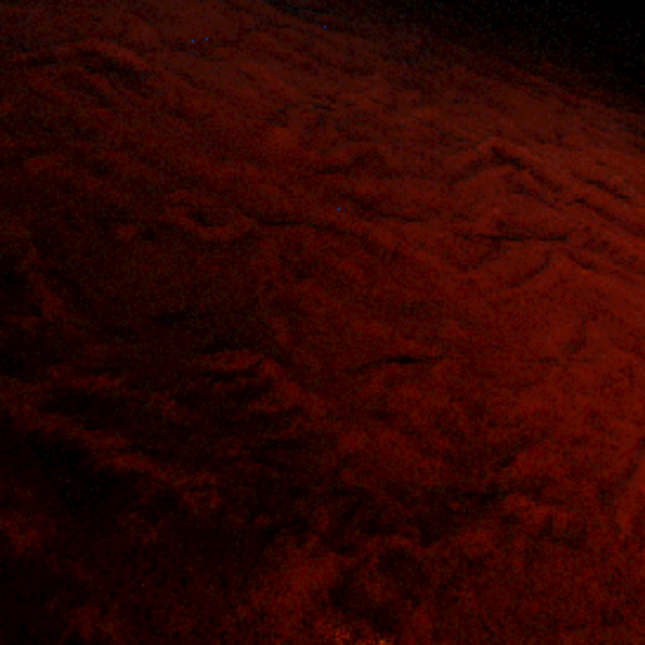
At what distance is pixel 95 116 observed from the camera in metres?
2.04

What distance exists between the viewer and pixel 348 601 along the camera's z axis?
123cm

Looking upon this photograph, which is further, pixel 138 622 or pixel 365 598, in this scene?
pixel 365 598

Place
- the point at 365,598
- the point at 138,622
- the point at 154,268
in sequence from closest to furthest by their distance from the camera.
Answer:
1. the point at 138,622
2. the point at 365,598
3. the point at 154,268

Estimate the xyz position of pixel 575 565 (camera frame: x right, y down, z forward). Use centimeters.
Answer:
(46, 42, 139)

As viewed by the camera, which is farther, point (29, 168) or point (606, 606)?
point (29, 168)

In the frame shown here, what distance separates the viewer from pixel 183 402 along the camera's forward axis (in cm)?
142

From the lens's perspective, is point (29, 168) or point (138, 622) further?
point (29, 168)

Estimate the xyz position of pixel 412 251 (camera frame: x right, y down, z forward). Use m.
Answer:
(0.25, -0.20, 1.98)

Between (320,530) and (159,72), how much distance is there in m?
1.60

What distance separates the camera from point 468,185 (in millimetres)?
2333

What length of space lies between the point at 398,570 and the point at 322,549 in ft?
0.44

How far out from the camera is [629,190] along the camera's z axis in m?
2.66

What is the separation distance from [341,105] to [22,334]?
1485 millimetres

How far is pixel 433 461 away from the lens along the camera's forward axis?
4.83ft

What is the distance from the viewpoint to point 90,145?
195 cm

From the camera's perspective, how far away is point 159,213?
1799mm

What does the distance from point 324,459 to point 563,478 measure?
1.65 ft

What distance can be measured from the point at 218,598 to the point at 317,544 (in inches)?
6.6

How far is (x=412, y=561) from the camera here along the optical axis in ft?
4.28

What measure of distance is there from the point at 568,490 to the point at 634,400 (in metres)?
0.39

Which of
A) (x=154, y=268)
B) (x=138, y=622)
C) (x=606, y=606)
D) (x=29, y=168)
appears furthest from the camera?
(x=29, y=168)

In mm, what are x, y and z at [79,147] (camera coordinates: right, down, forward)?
(-606, -455, 1930)
